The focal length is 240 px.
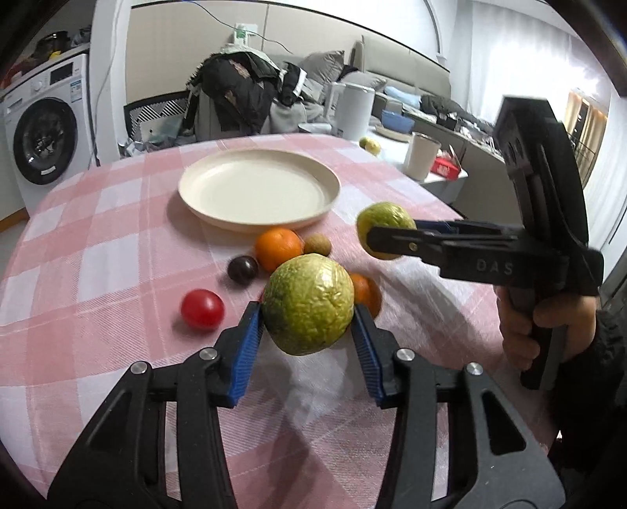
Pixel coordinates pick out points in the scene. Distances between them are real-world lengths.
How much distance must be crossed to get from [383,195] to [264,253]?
0.752ft

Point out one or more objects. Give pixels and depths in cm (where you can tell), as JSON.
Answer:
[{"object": "pink checked tablecloth", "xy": [98, 274]}, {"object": "dark plum", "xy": [242, 269], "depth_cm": 19.3}, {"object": "cream plate", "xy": [204, 204]}, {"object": "mandarin", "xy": [278, 249], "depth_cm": 20.2}, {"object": "cherry tomato", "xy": [203, 309], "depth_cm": 15.3}, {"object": "green-yellow guava", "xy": [308, 304], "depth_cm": 10.1}]

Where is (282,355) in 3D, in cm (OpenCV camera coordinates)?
(-1.7, 7.8, 16.0)

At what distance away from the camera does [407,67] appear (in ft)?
7.01

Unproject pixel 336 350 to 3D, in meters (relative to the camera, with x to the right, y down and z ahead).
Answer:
(0.022, 0.078, 0.166)

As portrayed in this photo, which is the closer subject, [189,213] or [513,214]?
[189,213]

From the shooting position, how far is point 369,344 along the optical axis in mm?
85

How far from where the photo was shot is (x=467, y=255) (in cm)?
11.8

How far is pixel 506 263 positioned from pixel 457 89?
3969mm

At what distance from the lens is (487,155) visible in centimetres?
88.6

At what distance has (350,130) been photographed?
842 mm

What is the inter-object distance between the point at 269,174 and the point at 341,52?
1.54m

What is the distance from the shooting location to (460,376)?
0.06m

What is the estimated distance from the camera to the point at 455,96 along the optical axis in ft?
8.49

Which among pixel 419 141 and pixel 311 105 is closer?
pixel 419 141

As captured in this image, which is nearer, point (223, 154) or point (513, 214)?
point (223, 154)

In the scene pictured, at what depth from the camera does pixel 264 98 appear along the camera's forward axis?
1.04 meters

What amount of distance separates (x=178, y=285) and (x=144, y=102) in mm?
1844
